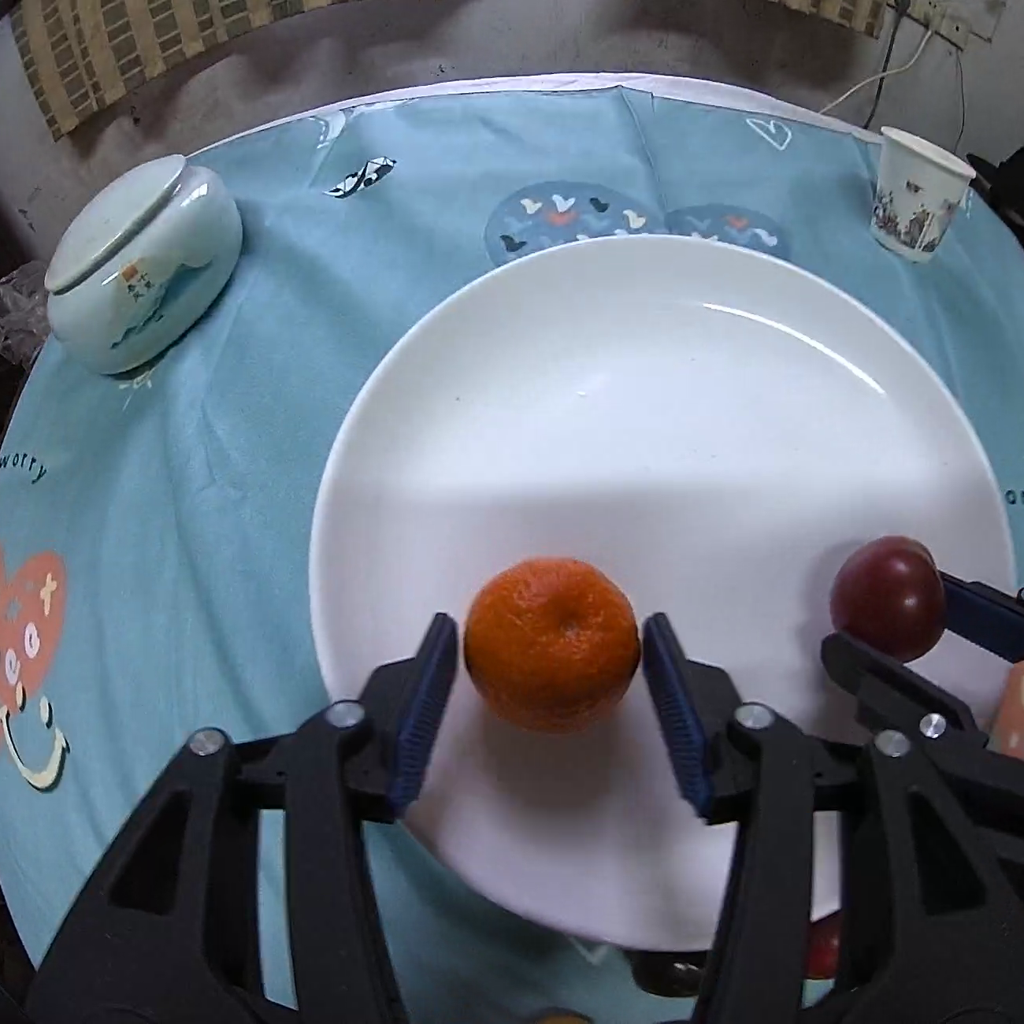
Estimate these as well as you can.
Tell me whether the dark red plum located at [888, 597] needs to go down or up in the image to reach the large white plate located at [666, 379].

up

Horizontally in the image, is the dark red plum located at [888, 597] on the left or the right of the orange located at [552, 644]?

right

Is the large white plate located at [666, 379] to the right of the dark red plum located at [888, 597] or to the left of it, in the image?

left

